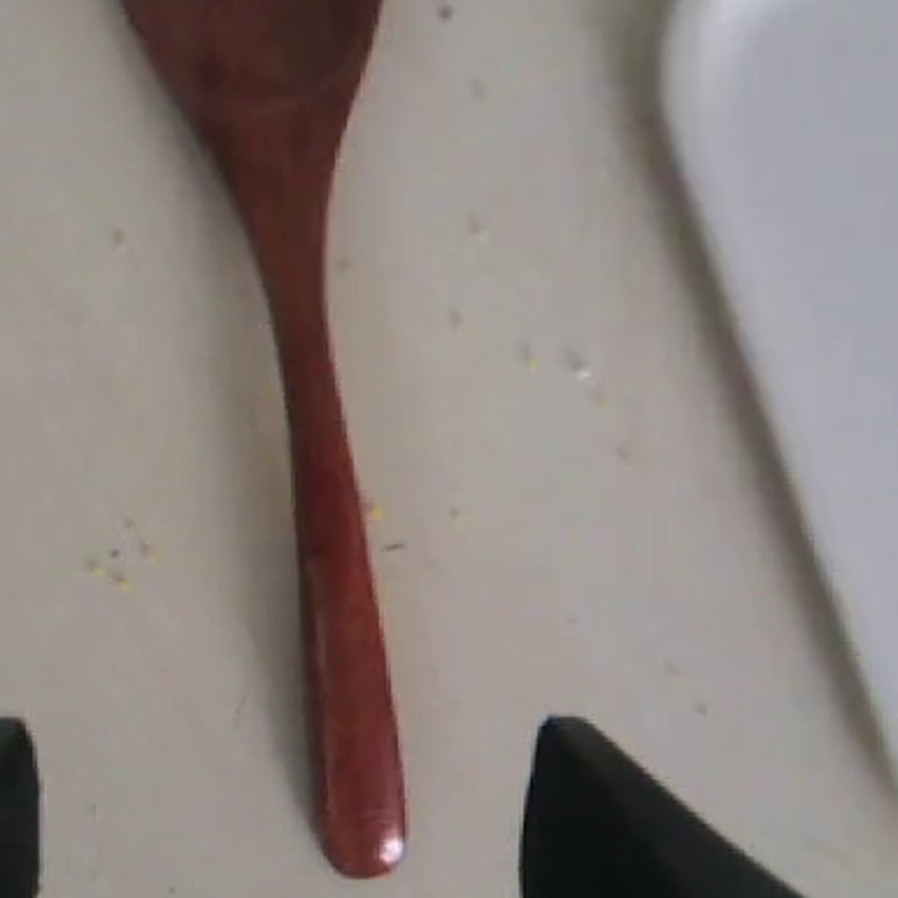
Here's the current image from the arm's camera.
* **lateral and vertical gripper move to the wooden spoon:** left: 0.3 centimetres, up: 7.2 centimetres
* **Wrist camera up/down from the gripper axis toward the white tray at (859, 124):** up
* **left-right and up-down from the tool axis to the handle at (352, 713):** right: 1.1 centimetres, down: 2.7 centimetres
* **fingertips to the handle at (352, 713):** 6.9 centimetres
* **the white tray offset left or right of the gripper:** right: 9.9 centimetres
